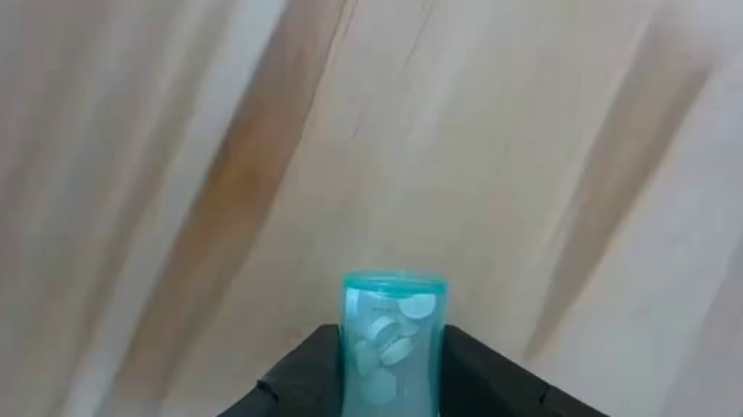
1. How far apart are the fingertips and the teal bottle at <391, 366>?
16 millimeters
